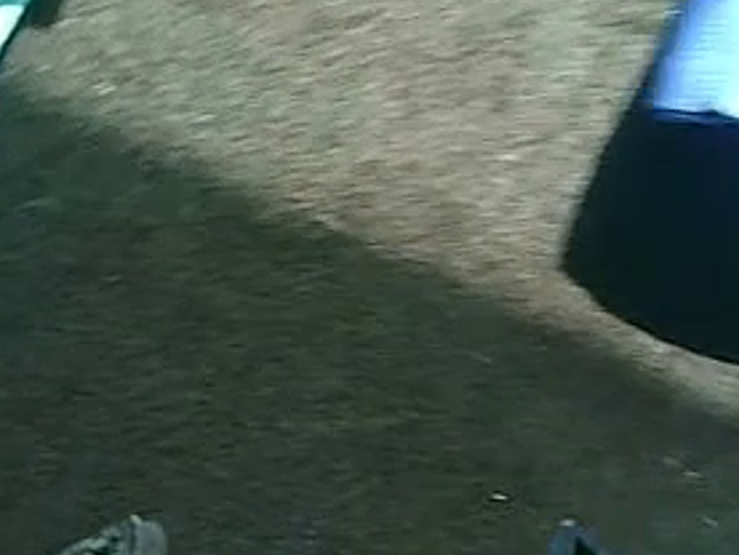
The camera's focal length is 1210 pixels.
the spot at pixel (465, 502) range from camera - 25 centimetres
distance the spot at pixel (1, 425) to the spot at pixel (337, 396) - 7 centimetres
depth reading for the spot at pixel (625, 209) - 25 centimetres
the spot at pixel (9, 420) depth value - 23 centimetres
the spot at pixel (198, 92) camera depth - 23 centimetres
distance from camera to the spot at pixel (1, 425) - 23 centimetres
